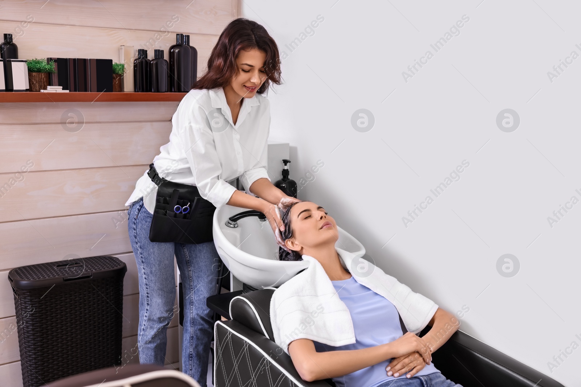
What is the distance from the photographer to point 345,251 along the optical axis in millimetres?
1751

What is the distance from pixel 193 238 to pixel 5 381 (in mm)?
1171

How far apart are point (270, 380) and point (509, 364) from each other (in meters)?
0.69

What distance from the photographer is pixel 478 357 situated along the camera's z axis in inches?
57.3

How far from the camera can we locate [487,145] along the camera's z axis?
1.45m

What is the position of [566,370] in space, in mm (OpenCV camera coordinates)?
(761, 489, 1336)

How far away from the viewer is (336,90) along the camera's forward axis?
2.03 meters

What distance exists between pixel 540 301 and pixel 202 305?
124 centimetres

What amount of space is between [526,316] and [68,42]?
202 cm

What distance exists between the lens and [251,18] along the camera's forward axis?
2496mm

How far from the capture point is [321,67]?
211 centimetres

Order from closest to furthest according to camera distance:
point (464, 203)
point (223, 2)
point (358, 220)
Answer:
point (464, 203) < point (358, 220) < point (223, 2)

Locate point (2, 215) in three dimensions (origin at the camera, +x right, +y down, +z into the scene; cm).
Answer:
(-122, 10, 205)

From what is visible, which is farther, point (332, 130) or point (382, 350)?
point (332, 130)

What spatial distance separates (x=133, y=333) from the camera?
2451mm

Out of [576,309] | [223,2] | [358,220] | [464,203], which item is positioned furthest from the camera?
[223,2]

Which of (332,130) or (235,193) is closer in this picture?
(235,193)

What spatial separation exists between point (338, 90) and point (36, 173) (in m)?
1.34

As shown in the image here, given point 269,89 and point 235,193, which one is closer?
point 235,193

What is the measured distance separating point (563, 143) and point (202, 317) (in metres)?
1.46

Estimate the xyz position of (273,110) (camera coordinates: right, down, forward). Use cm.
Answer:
(-9, -43, 251)

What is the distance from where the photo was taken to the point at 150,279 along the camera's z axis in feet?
6.27

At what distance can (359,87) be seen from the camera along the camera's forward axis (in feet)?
6.26
